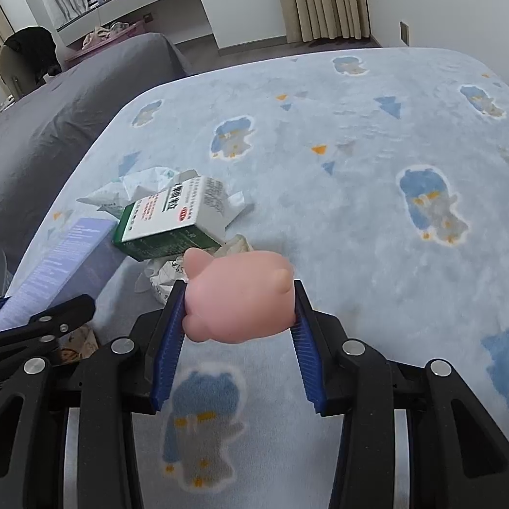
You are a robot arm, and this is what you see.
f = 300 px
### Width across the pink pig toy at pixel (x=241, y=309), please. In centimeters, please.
Around 4 centimeters, I'd say.

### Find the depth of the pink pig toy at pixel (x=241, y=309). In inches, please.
The camera is 4 inches from the pink pig toy at pixel (x=241, y=309).

